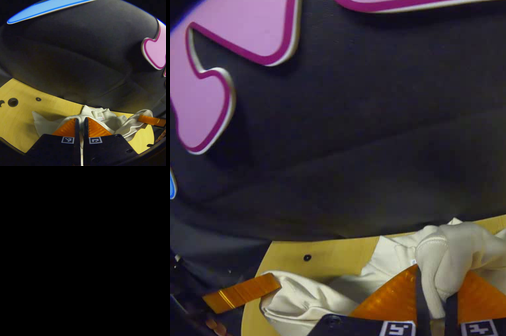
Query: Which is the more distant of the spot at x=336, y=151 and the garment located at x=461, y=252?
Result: spot at x=336, y=151
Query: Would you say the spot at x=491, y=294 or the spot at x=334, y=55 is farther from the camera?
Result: spot at x=334, y=55
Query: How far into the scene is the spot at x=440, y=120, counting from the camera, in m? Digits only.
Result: 0.146
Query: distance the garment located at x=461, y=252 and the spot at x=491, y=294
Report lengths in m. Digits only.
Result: 0.039
